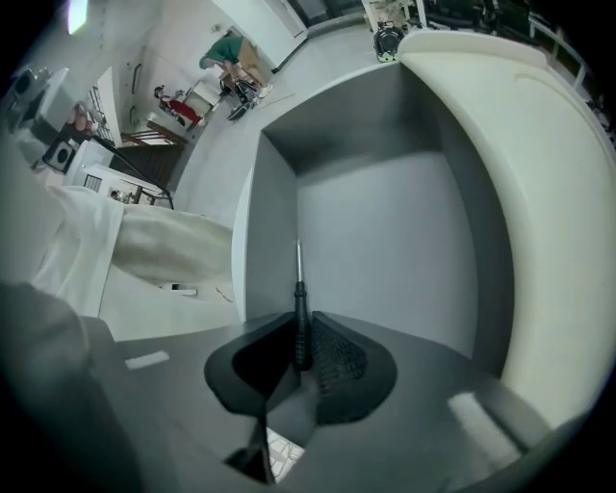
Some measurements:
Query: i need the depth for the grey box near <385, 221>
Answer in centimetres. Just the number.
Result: 9.3
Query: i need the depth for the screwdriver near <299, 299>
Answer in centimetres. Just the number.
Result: 11.9
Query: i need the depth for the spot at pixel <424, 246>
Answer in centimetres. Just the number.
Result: 7.9
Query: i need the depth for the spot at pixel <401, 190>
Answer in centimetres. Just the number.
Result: 9.2
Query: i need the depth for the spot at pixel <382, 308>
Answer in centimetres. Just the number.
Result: 8.5
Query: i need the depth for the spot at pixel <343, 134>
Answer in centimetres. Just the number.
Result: 11.0
